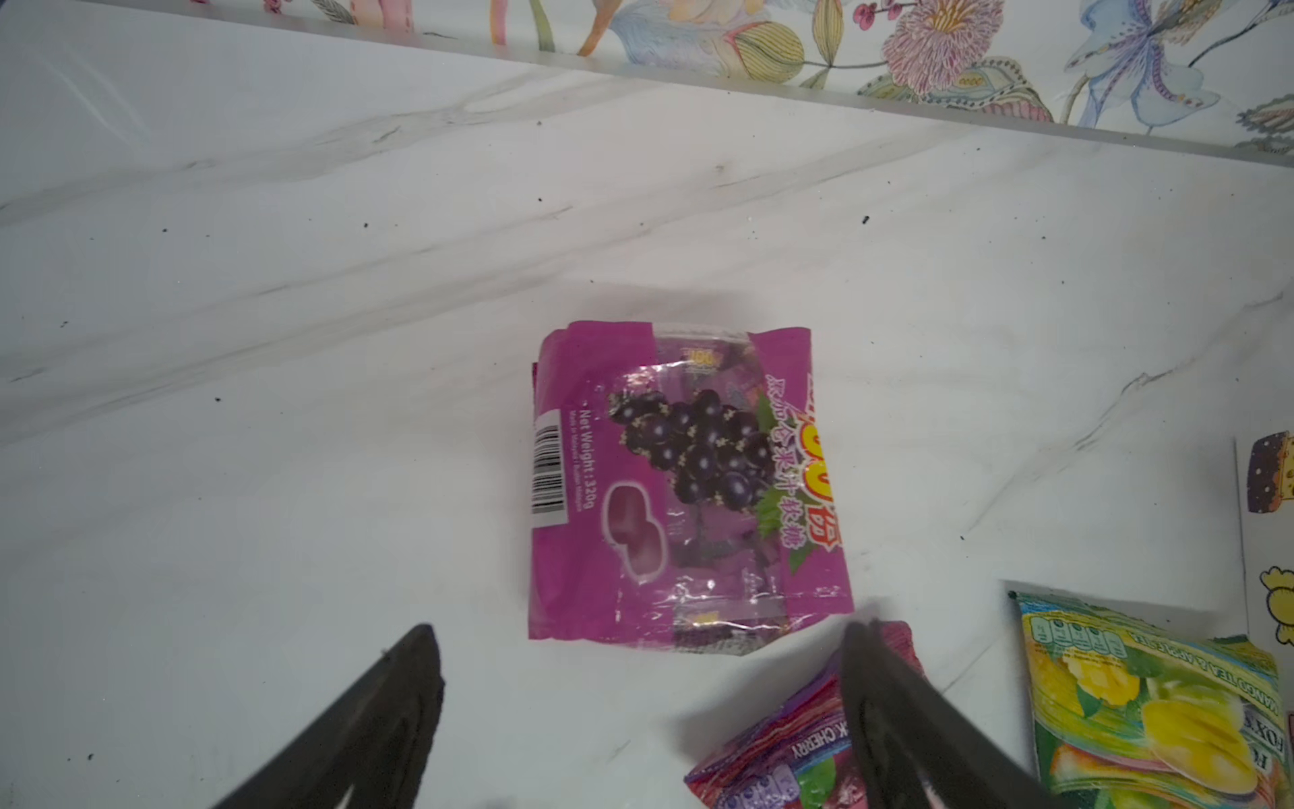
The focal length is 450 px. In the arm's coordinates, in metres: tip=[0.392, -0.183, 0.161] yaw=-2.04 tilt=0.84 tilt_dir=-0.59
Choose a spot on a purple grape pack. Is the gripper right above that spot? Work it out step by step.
Purple grape pack: pixel (685, 476)
Where the gripper would land: (611, 618)
Gap right in the picture ≈ 0.031 m
Gap up in the picture ≈ 0.053 m
Picture right, in the arm's axes = (cos(yaw), sin(yaw)) = (cos(-2.04), sin(-2.04)) = (-0.452, -0.892)
Picture up, in the arm's axes = (-sin(yaw), cos(yaw)) = (0.892, -0.452)
Move = gap right × picture right + gap up × picture up = 0.031 × (-0.452, -0.892) + 0.053 × (0.892, -0.452) = (0.033, -0.052) m
Goal = tip + move = (0.392, -0.183) + (0.033, -0.052) = (0.425, -0.235) m
Length of the move = √(0.033² + (-0.052)²) = 0.062 m
Lined up (within 0.02 m)? 0.062 ≥ 0.02, so no
